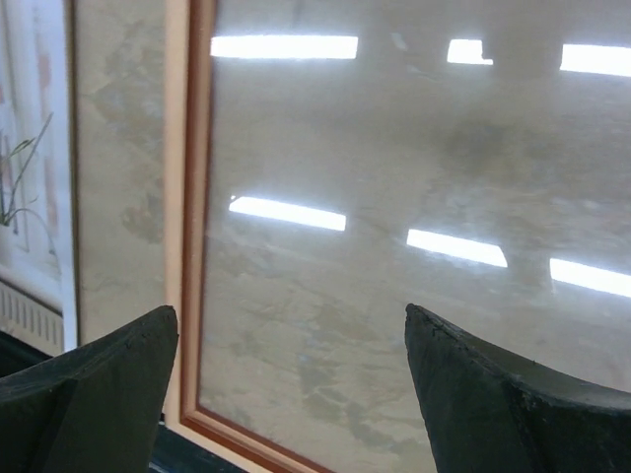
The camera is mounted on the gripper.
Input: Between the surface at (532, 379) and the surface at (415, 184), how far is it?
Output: around 150 millimeters
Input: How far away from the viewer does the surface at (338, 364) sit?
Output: around 281 millimeters
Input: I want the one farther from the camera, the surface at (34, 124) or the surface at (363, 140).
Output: the surface at (34, 124)
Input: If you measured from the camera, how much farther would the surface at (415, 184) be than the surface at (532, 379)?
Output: around 139 millimeters
